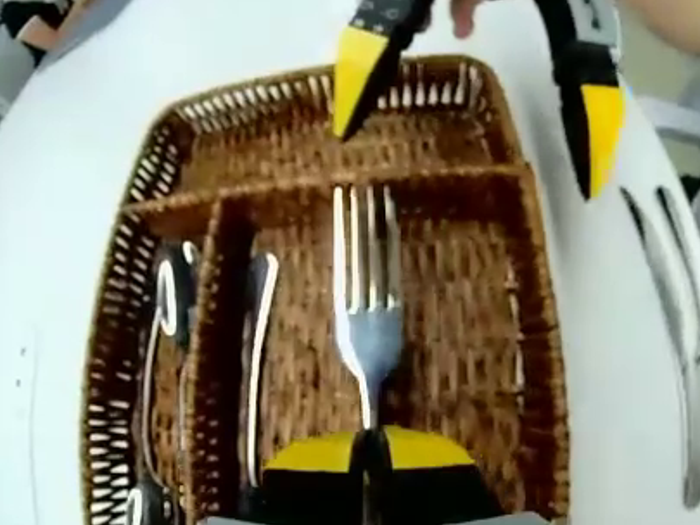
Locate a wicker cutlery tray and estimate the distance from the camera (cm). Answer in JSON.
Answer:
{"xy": [111, 372], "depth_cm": 18.6}

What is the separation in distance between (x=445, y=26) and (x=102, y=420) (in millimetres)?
422

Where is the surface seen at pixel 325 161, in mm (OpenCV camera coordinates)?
(-16, -69, 243)

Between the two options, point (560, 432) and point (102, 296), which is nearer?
point (560, 432)

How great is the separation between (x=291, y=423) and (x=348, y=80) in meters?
0.167

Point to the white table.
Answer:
(23, 284)

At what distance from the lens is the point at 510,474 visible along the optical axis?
0.149 metres

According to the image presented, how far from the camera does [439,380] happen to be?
0.176 metres

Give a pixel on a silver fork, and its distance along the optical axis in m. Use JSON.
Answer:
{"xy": [365, 304], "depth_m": 0.142}

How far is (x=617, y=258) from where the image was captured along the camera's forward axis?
185mm

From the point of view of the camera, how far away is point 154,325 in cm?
21.5

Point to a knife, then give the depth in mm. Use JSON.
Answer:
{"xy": [258, 354], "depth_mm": 195}

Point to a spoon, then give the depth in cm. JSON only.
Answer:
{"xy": [173, 297], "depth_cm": 19.4}

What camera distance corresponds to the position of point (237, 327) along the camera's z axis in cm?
20.1

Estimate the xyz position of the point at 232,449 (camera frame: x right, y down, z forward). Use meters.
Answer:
(-0.065, 0.102, 0.174)

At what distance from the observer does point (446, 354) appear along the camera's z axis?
0.180m

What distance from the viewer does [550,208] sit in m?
0.206

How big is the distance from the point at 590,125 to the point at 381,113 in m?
0.165

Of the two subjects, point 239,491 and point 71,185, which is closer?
point 239,491

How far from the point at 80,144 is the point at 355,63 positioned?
0.402 m

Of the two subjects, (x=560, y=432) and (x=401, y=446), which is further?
(x=560, y=432)

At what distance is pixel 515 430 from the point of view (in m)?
0.157
